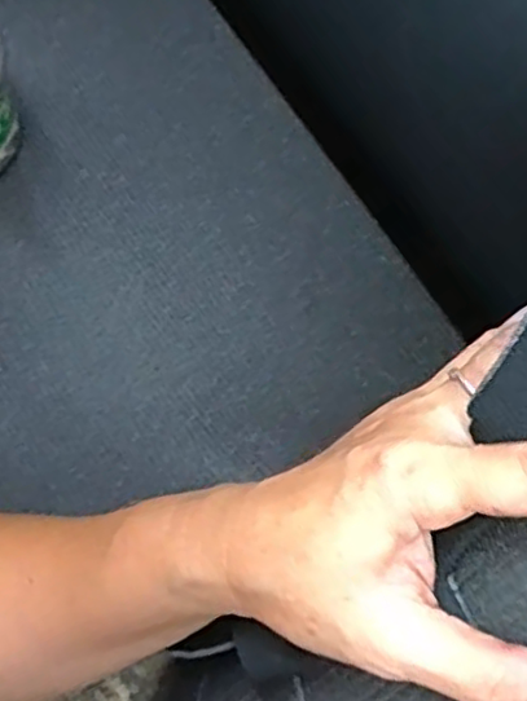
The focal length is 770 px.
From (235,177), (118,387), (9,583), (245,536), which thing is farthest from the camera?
(235,177)

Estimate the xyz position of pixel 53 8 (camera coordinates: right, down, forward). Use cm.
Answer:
(-14.7, -24.1, 52.0)

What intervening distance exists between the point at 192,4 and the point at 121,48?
0.203 ft

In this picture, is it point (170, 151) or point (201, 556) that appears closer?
point (201, 556)

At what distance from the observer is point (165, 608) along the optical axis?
259mm

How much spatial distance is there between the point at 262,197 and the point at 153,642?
298 millimetres

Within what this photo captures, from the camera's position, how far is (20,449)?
1.427ft

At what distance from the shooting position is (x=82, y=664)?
30.0 cm

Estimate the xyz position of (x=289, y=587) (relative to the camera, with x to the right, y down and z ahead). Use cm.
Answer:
(0.7, 6.6, 21.8)

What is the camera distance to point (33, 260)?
47.1 centimetres

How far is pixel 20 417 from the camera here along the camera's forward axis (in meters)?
0.441

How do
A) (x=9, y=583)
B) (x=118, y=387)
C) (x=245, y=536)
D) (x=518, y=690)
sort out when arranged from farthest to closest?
(x=118, y=387), (x=9, y=583), (x=245, y=536), (x=518, y=690)

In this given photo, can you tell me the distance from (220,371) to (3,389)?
0.420 feet

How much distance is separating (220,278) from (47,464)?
0.496 ft

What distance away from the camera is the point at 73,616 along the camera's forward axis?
0.283m

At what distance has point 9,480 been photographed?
43.1cm

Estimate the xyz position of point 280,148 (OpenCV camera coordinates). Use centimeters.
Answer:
(1.1, -13.7, 51.0)

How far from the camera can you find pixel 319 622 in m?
0.216

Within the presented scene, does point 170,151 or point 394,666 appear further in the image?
point 170,151

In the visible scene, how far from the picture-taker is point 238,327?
1.529 feet

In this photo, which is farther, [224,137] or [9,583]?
[224,137]

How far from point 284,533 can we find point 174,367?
0.243 m

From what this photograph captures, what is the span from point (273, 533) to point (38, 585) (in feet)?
0.383
